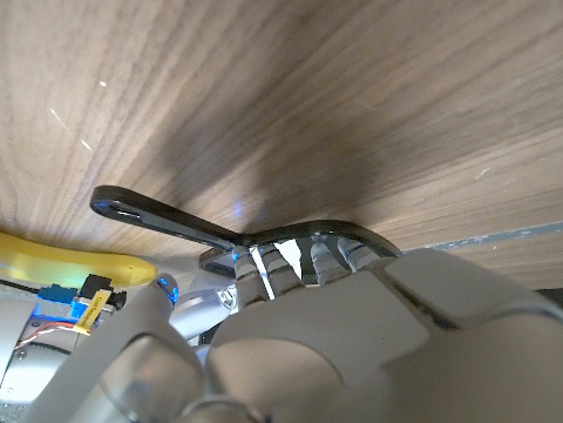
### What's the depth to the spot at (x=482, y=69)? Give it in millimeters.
From the viewpoint of this photo, the spot at (x=482, y=69) is 70 millimeters away.

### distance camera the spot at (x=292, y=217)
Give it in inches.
The range from the camera to the spot at (x=292, y=217) is 5.3 inches.

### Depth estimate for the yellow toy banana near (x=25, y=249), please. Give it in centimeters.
The camera is separated from the yellow toy banana near (x=25, y=249) by 17.4 centimeters.

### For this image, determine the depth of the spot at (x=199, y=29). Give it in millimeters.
The spot at (x=199, y=29) appears at a camera distance of 61 millimeters.

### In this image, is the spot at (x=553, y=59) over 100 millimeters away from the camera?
No

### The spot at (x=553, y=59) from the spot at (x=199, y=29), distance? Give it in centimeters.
The straight-line distance between the spot at (x=553, y=59) and the spot at (x=199, y=29) is 8.2 centimeters.

